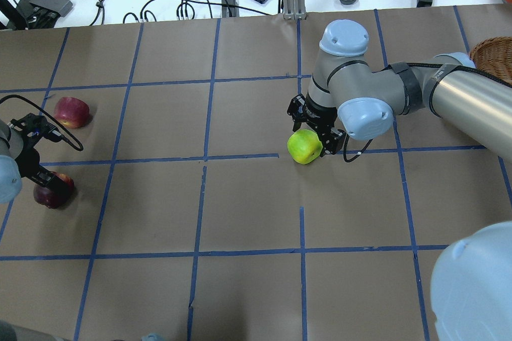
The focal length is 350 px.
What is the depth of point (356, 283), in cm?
75.1
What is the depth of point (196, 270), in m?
0.778
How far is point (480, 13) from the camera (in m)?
1.038
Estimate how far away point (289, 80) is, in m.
0.983
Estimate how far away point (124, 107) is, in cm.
97.5
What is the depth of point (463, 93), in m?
0.460
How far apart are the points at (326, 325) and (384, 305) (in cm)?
12.7
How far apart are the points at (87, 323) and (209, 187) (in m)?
0.380
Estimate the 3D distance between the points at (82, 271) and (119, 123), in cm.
38.5
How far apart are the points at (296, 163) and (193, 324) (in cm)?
42.1
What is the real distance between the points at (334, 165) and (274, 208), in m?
0.182
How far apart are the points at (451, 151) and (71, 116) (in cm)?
96.7
